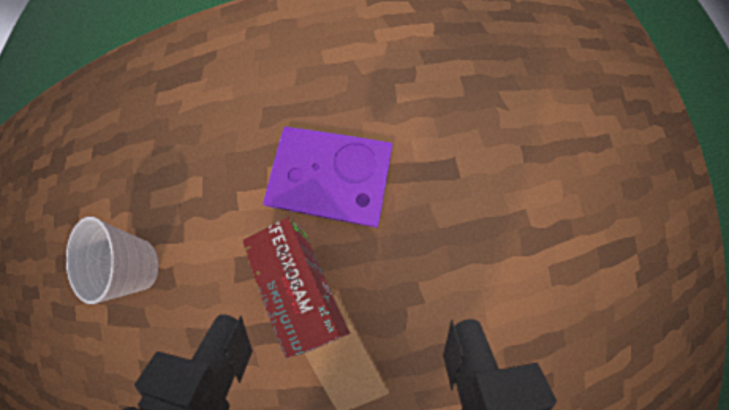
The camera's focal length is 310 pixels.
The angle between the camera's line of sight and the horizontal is 79°.
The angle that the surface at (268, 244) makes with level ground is 12°.
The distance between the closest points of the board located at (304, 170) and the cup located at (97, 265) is 14.3 cm.
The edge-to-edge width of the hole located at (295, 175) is 1.5 cm.
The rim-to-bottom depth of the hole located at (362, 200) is 0.9 cm.
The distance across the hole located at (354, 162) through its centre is 4.1 cm.
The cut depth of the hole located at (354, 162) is 0.4 cm.
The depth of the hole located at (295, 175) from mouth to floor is 0.3 cm.
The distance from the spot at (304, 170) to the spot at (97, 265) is 25.9 cm.
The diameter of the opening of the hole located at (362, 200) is 1.3 cm.
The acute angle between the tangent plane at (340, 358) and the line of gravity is 90°.
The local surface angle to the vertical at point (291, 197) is 90°.
